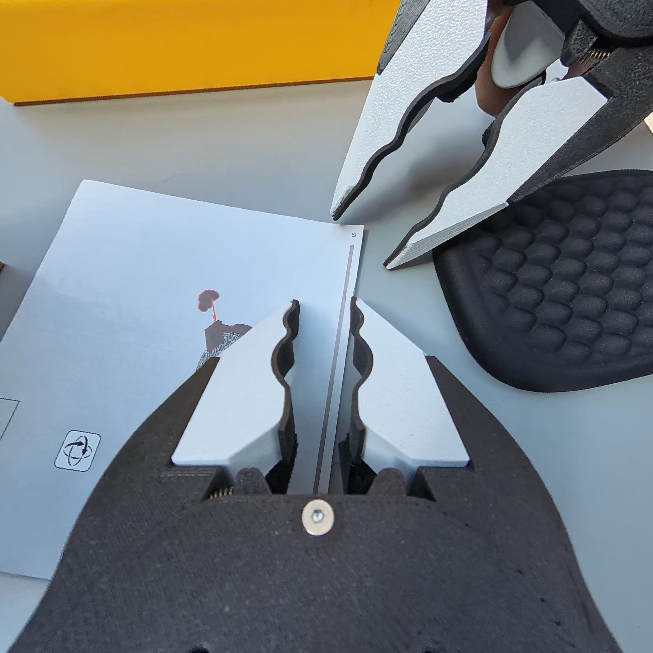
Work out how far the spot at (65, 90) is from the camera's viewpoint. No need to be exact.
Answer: ~18 cm
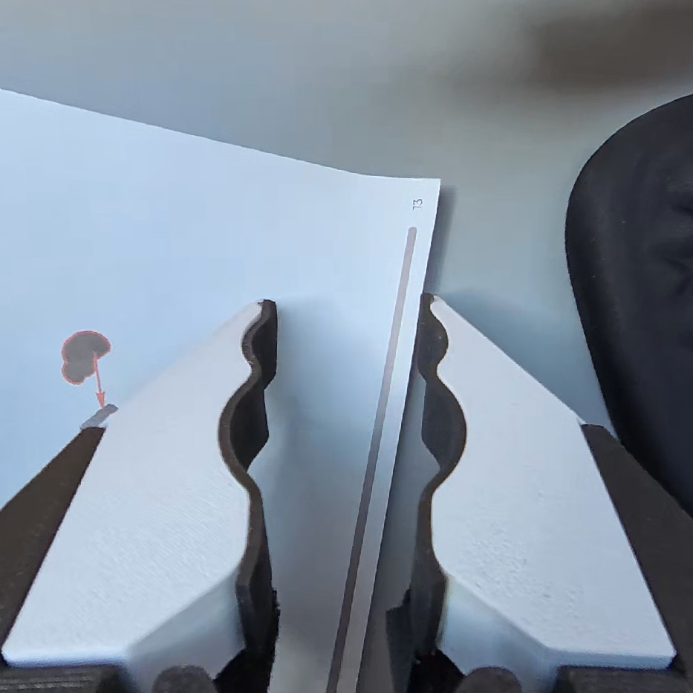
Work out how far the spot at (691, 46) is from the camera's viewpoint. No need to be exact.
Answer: ~19 cm
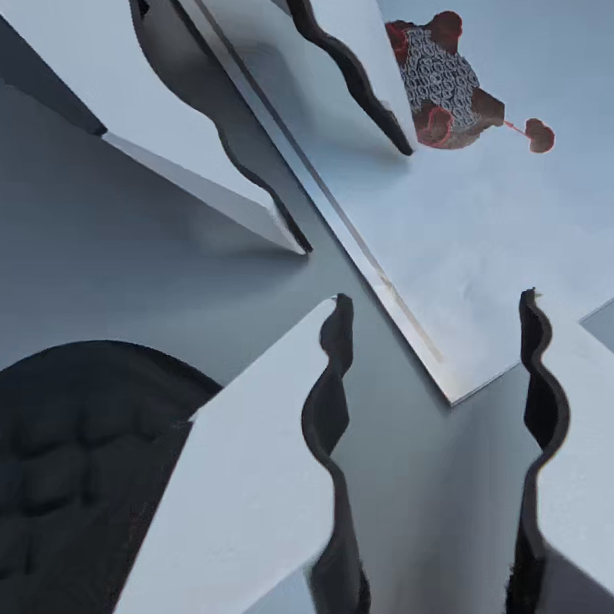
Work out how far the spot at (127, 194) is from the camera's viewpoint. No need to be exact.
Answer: ~21 cm
